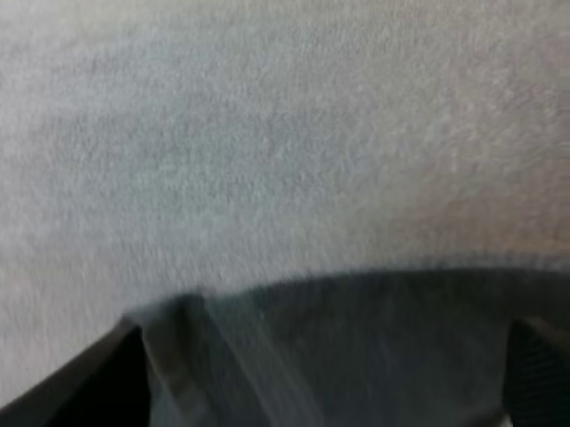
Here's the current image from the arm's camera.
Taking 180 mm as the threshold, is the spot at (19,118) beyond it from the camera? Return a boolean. true
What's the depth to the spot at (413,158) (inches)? 12.6 in or so.
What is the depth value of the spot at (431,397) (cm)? Looks like 25.5 cm.
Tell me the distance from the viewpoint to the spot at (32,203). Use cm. The spot at (32,203) sits about 40.7 cm away.
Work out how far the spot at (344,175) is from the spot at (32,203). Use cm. The distance is about 23.8 cm.
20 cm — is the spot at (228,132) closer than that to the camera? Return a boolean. false
